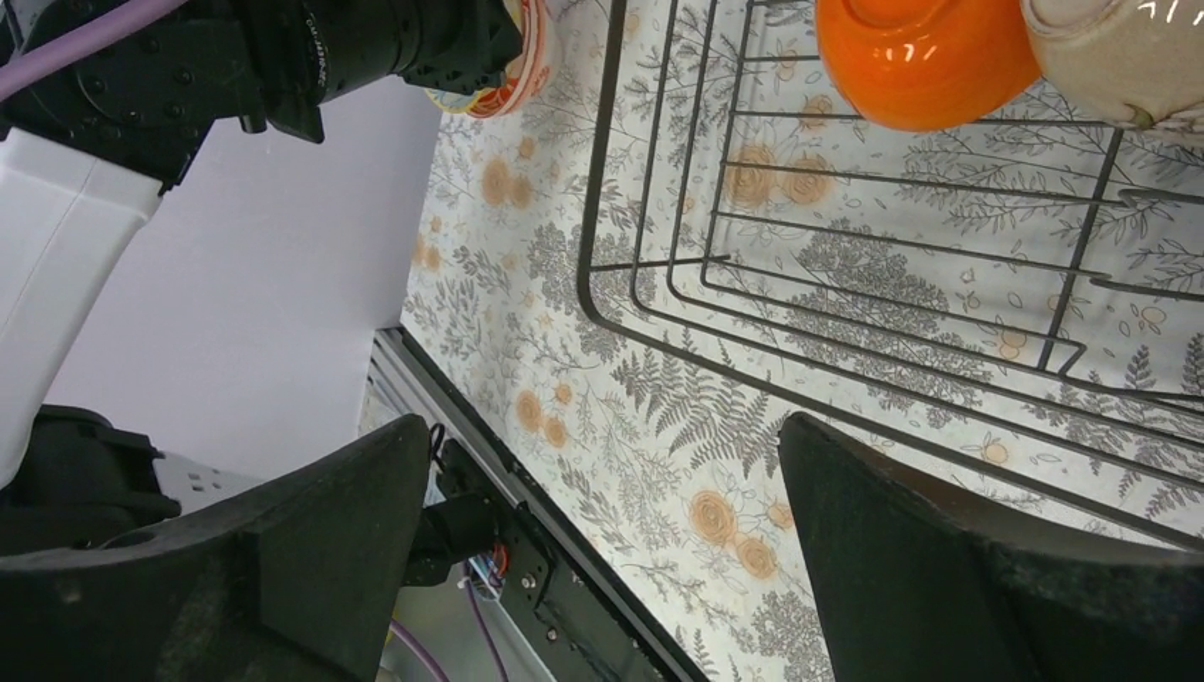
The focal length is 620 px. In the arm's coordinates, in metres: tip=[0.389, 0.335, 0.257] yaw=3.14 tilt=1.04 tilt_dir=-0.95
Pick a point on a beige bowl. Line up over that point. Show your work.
Beige bowl: at (1118, 49)
Going straight down, the gripper lands at: (939, 346)
Gap right in the picture: about 0.078 m
Gap up in the picture: about 0.101 m
Picture right, in the arm's axes = (cos(yaw), sin(yaw)) = (cos(3.14), sin(3.14)) = (-1.000, 0.002)
Picture up, in the arm's axes = (-sin(yaw), cos(yaw)) = (-0.002, -1.000)
Move = gap right * picture right + gap up * picture up = 0.078 * (-1.000, 0.002) + 0.101 * (-0.002, -1.000) = (-0.078, -0.101) m
Goal = tip + move = (0.389, 0.335) + (-0.078, -0.101) = (0.311, 0.234) m
Length of the move = sqrt((-0.078)^2 + (-0.101)^2) = 0.128 m
Lined up to begin with (within 0.02 m)? 0.128 >= 0.02, so no
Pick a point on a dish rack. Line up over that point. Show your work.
Dish rack: at (838, 256)
Going straight down, the gripper lands at: (939, 346)
Gap right in the picture: about -0.058 m
Gap up in the picture: about 0.049 m
Picture right, in the arm's axes = (cos(yaw), sin(yaw)) = (cos(3.14), sin(3.14)) = (-1.000, 0.002)
Picture up, in the arm's axes = (-sin(yaw), cos(yaw)) = (-0.002, -1.000)
Move = gap right * picture right + gap up * picture up = -0.058 * (-1.000, 0.002) + 0.049 * (-0.002, -1.000) = (0.058, -0.049) m
Goal = tip + move = (0.389, 0.335) + (0.058, -0.049) = (0.447, 0.286) m
Length of the move = sqrt(0.058^2 + (-0.049)^2) = 0.076 m
Lined up to begin with (within 0.02 m)? 0.076 >= 0.02, so no
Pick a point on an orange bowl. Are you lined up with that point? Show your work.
Orange bowl: at (930, 60)
Going straight down, the gripper lands at: (939, 346)
Gap right in the picture: about 0.012 m
Gap up in the picture: about 0.126 m
Picture right, in the arm's axes = (cos(yaw), sin(yaw)) = (cos(3.14), sin(3.14)) = (-1.000, 0.002)
Picture up, in the arm's axes = (-sin(yaw), cos(yaw)) = (-0.002, -1.000)
Move = gap right * picture right + gap up * picture up = 0.012 * (-1.000, 0.002) + 0.126 * (-0.002, -1.000) = (-0.012, -0.126) m
Goal = tip + move = (0.389, 0.335) + (-0.012, -0.126) = (0.377, 0.209) m
Length of the move = sqrt((-0.012)^2 + (-0.126)^2) = 0.127 m
Lined up (within 0.02 m)? 0.127 >= 0.02, so no
